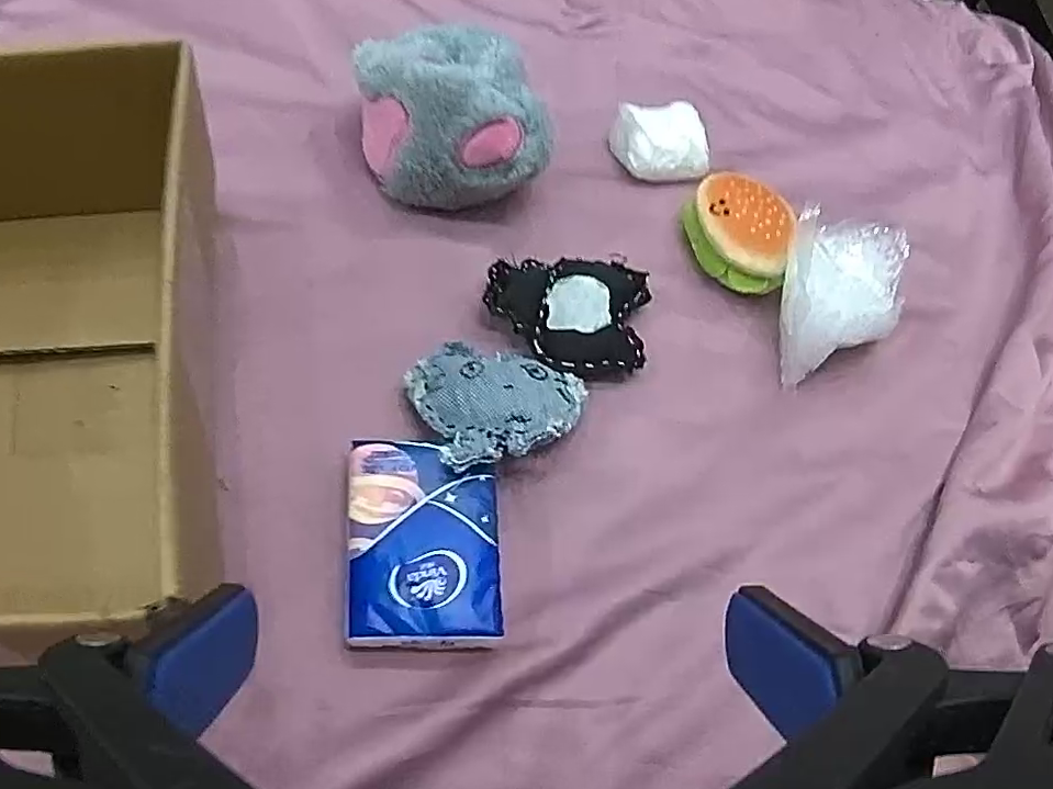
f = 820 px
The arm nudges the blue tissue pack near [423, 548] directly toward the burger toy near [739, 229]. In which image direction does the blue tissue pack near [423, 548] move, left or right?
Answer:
Right
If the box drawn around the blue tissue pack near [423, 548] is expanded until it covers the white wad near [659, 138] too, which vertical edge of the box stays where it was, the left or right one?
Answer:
Left
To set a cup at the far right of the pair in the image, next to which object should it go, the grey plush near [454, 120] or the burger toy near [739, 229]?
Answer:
The burger toy
